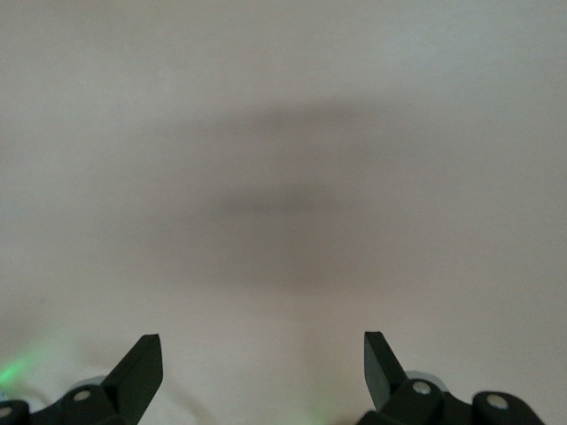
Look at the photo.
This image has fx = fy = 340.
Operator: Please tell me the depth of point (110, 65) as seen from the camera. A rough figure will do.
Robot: It's roughly 0.52 m from the lens.
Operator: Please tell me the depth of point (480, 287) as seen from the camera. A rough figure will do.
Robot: It's roughly 0.49 m from the lens.
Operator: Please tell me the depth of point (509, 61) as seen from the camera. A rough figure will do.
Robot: It's roughly 0.39 m from the lens.
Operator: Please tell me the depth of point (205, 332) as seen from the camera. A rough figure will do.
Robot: It's roughly 0.66 m from the lens.
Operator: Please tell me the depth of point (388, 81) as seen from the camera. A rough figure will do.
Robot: It's roughly 0.43 m from the lens.
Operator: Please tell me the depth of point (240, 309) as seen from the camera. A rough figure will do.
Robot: It's roughly 0.62 m from the lens.
